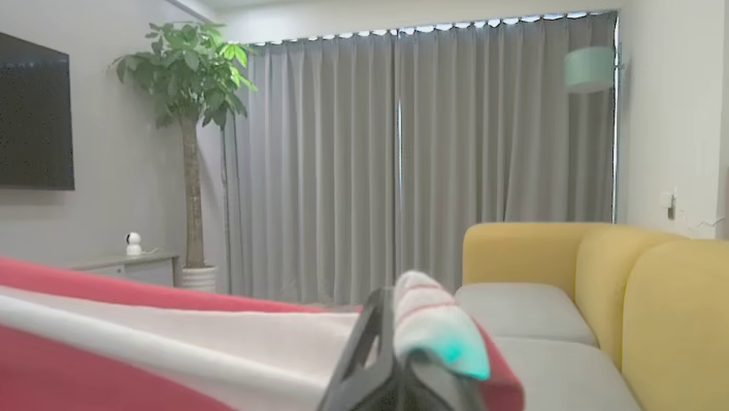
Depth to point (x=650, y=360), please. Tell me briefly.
Estimated at 1.07 m.
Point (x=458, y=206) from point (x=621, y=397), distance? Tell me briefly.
I get 2.74 m.
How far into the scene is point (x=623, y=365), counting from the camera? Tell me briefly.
Close to 1.33 m.
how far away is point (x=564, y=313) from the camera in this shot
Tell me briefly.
Approximately 1.86 m.
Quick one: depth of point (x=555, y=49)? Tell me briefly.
Somewhere near 3.55 m.
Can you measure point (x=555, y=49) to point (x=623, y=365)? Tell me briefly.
2.75 m or so.
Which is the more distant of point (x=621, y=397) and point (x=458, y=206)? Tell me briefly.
It's point (x=458, y=206).
